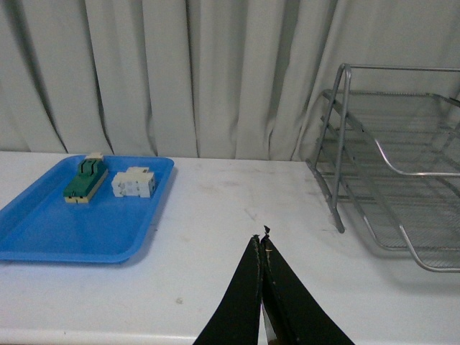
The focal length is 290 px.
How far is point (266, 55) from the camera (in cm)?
59.4
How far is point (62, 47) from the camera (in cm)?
60.0
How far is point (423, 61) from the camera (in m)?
0.598
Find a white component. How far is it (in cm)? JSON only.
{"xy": [134, 183], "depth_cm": 57.7}
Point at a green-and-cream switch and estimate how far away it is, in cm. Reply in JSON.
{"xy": [87, 180], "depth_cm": 58.8}
